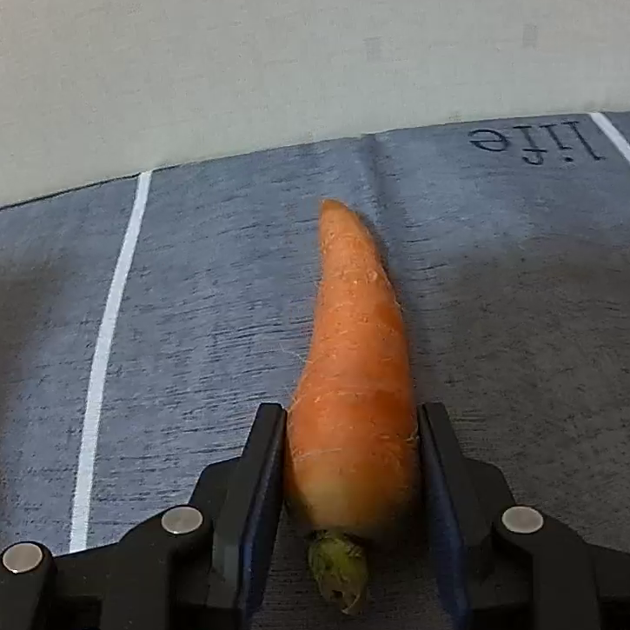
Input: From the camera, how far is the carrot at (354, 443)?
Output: The distance between the lens and the carrot at (354, 443) is 0.100 m.
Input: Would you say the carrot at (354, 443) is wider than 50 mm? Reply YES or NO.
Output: NO
